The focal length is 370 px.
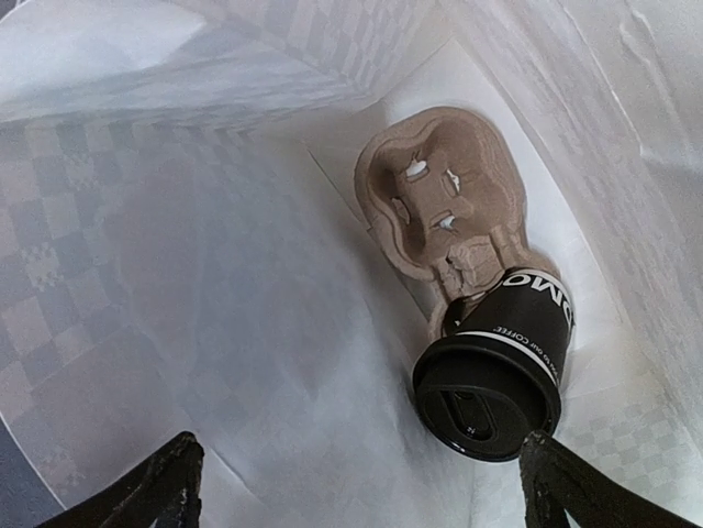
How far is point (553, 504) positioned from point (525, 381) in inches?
3.80

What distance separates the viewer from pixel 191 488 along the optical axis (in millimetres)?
82

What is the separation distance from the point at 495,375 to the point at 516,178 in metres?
0.150

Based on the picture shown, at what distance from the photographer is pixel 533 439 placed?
8.7cm

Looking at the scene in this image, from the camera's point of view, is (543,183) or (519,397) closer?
(519,397)

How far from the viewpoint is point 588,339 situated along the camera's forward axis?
0.284 metres

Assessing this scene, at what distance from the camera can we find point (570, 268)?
272 mm

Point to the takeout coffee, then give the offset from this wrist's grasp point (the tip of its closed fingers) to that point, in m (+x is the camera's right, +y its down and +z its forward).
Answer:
(500, 369), offset (0.068, -0.002, 0.076)

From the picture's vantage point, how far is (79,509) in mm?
48

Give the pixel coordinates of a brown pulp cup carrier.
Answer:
(445, 202)

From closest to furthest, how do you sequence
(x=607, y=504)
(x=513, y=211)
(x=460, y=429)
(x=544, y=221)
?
(x=607, y=504), (x=460, y=429), (x=513, y=211), (x=544, y=221)

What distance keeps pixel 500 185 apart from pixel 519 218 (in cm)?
2.8

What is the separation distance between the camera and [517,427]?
0.532 feet

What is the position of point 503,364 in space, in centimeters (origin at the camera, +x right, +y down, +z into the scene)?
(7.2, 5.1, 16.9)

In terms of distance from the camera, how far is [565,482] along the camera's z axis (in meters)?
0.068

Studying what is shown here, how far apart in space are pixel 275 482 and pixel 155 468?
6.7 centimetres

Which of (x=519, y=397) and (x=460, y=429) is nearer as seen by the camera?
(x=519, y=397)

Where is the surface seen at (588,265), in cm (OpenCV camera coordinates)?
(19.4, 0.3, 27.1)

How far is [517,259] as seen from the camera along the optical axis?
24.1cm
